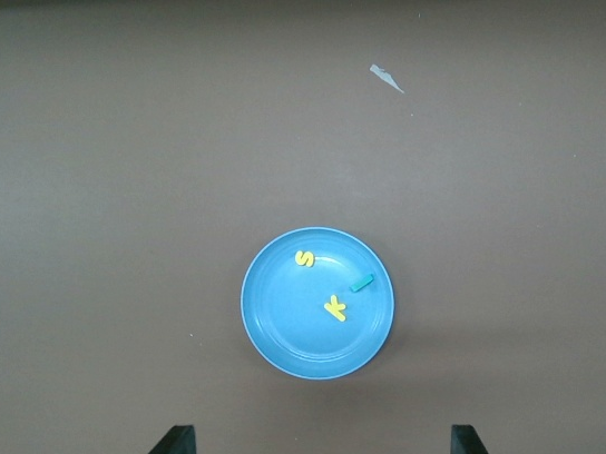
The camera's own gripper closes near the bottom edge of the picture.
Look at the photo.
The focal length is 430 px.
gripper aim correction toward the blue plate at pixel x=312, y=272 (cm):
left: 4.3 and up: 2.6
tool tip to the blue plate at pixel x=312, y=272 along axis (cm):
41.0
